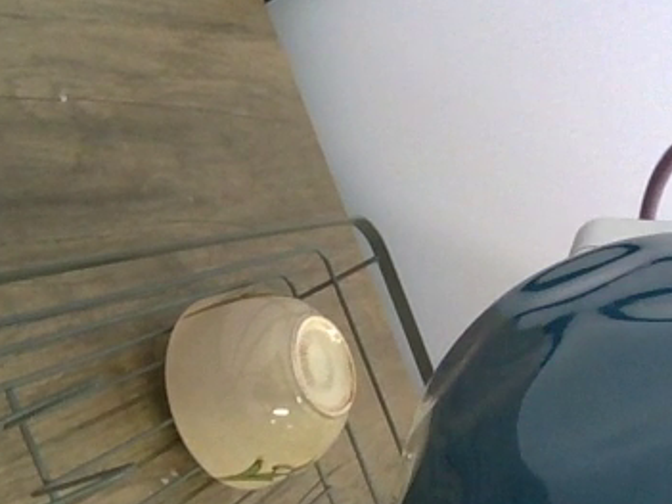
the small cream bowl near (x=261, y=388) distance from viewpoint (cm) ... 38.7
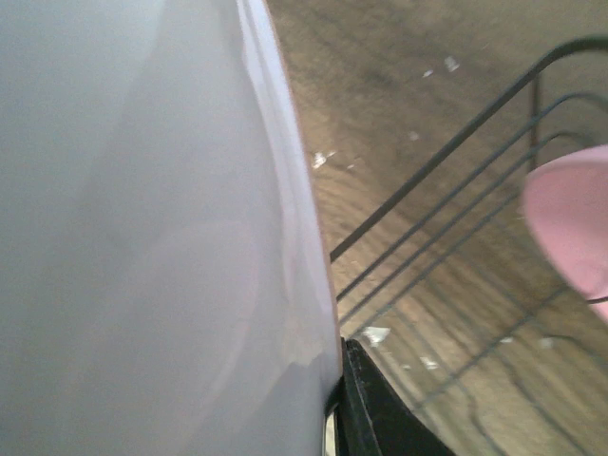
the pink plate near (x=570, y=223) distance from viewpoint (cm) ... 18.5
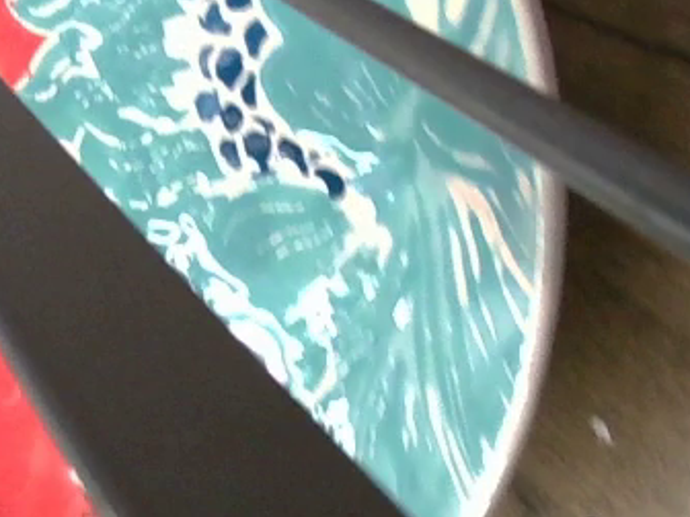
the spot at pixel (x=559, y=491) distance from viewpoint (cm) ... 15.8
